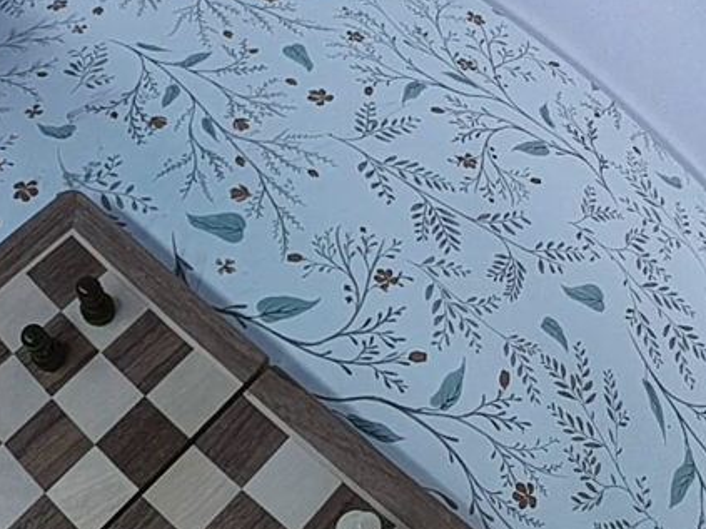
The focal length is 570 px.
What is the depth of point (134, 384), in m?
0.241
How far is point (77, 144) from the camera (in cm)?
33.3
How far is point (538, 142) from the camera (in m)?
0.373
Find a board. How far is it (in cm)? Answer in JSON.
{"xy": [166, 454], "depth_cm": 22.8}
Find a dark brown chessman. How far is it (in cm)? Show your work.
Position in the image: (95, 301)
Endpoints: (91, 277), (101, 325)
Span in pixels = √((101 − 91)² + (325 − 277)²) = 49 px
Real span ≈ 2.2 cm
Distance = focal length × real span ÷ span in pixels = 570 × 2.2 ÷ 49 = 25.6 cm
